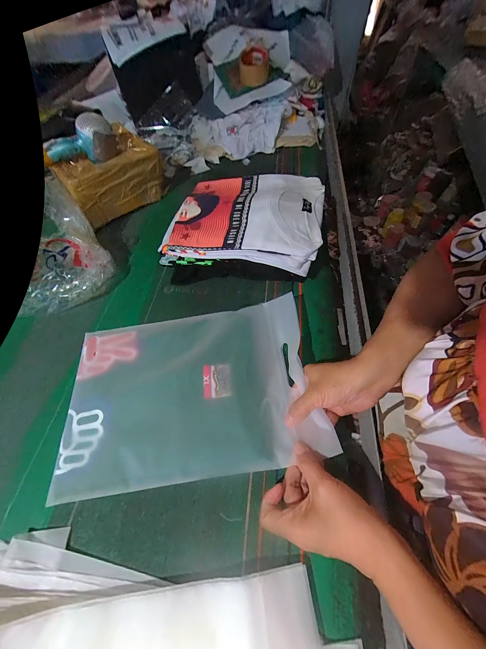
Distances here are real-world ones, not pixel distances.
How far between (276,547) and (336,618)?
0.256 feet

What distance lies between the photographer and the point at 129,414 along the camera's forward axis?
33.8 centimetres

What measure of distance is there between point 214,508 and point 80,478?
17.6 centimetres

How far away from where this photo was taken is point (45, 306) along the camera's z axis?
0.451 meters

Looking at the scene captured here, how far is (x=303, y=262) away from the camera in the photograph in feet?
1.326

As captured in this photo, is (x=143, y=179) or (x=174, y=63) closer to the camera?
(x=143, y=179)

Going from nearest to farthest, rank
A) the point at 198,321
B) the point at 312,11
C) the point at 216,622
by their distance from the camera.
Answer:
1. the point at 216,622
2. the point at 198,321
3. the point at 312,11

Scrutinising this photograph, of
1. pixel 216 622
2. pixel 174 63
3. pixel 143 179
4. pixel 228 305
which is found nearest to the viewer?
pixel 216 622

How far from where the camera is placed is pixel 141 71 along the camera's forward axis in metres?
0.714

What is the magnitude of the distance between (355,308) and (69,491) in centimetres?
47.7

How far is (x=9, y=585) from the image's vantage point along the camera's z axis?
25.8 centimetres

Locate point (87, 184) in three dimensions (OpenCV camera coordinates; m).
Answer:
(-0.328, -0.294, 0.503)

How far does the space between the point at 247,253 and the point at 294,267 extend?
0.084 meters

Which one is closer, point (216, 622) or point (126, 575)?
point (216, 622)

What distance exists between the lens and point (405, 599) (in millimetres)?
184

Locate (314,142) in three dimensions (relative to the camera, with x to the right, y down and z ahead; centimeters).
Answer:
(22.3, -56.9, 74.8)

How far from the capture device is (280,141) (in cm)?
72.4

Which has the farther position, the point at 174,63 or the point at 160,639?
the point at 174,63

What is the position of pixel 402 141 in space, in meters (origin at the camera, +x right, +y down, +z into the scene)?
(1.139, -1.305, 1.710)

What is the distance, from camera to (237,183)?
495 mm

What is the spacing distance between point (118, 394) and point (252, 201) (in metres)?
0.395

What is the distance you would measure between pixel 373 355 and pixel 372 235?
190.4cm

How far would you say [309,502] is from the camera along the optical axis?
0.244 meters
